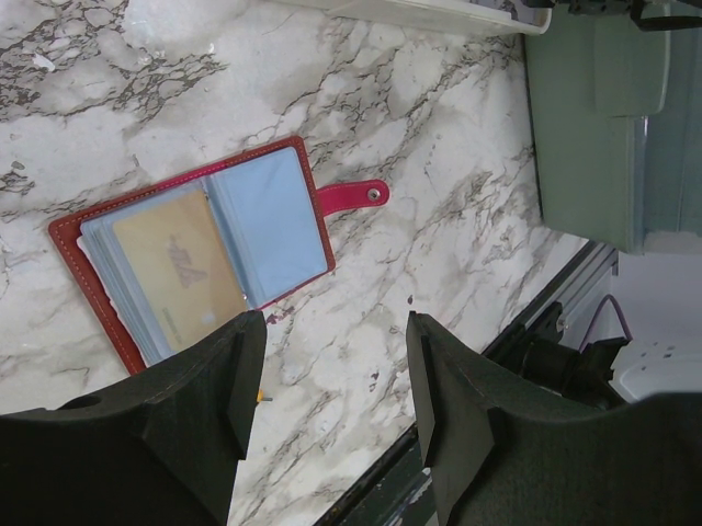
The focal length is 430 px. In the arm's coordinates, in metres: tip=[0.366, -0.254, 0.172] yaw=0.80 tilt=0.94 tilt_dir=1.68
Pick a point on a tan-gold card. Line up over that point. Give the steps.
Tan-gold card: pixel (169, 240)
Spot straight below the gripper: (185, 264)
Offset right in the picture ≈ -0.008 m
Offset up in the picture ≈ 0.016 m
Picture right, in the arm's axes = (cos(yaw), sin(yaw)) = (cos(0.80), sin(0.80)) = (0.697, 0.717)
Picture up, in the arm's axes = (-sin(yaw), cos(yaw)) = (-0.717, 0.697)
Move = offset right × picture right + offset up × picture up = -0.008 × (0.697, 0.717) + 0.016 × (-0.717, 0.697) = (-0.017, 0.005) m
New position = tip + move = (0.366, -0.254) + (-0.017, 0.005) = (0.349, -0.249) m
Length of the move = √((-0.017)² + 0.005²) = 0.018 m
Lined up to begin with (within 0.02 m)? 0.018 < 0.02, so yes
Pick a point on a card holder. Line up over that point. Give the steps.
Card holder: pixel (267, 208)
Spot straight below the gripper: (185, 264)
Offset right in the picture ≈ 0.056 m
Offset up in the picture ≈ 0.030 m
Picture right, in the arm's axes = (cos(yaw), sin(yaw)) = (cos(0.80), sin(0.80)) = (0.697, 0.717)
Picture up, in the arm's axes = (-sin(yaw), cos(yaw)) = (-0.717, 0.697)
Move = offset right × picture right + offset up × picture up = 0.056 × (0.697, 0.717) + 0.030 × (-0.717, 0.697) = (0.018, 0.061) m
New position = tip + move = (0.366, -0.254) + (0.018, 0.061) = (0.384, -0.193) m
Length of the move = √(0.018² + 0.061²) = 0.064 m
Lined up to begin with (within 0.02 m)? 0.064 ≥ 0.02, so no
